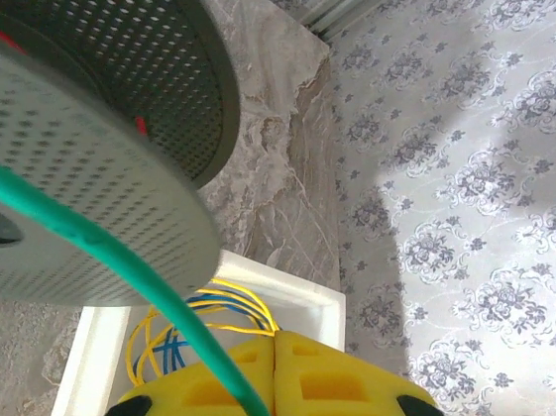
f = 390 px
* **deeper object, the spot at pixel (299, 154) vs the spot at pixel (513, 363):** the spot at pixel (299, 154)
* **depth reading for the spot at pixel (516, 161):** 0.356 m
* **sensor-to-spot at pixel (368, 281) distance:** 0.441 m
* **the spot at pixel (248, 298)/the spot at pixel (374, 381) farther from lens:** the spot at pixel (248, 298)
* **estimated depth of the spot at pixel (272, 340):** 0.087 m
